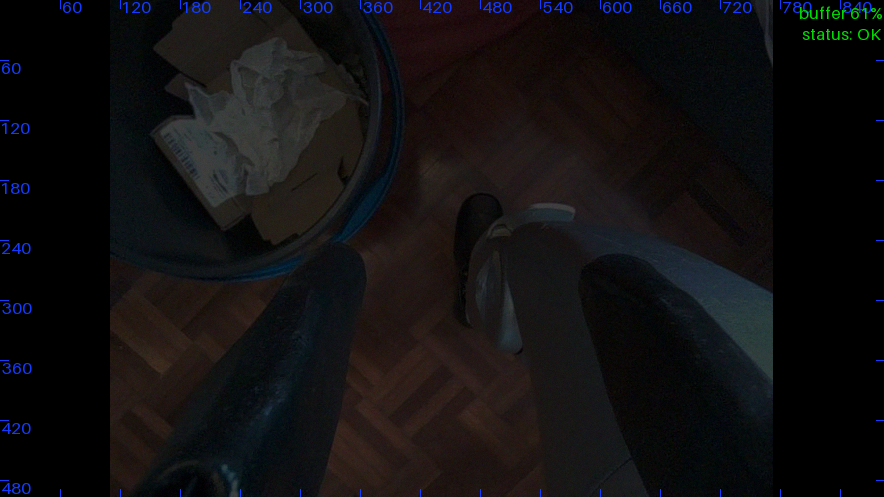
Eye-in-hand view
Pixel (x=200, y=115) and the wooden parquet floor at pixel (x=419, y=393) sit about 18.6 inches from each other.
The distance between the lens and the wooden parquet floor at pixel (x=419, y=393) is 25.0 inches.
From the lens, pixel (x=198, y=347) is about 24.8 inches away.
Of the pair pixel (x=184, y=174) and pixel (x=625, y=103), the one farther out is pixel (x=625, y=103).
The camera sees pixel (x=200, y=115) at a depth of 18.4 inches.
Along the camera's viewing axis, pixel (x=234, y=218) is 18.8 inches out.
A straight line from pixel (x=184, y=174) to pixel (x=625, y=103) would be 23.0 inches long.
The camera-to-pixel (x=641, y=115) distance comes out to 23.7 inches.
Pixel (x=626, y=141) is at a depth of 23.8 inches.
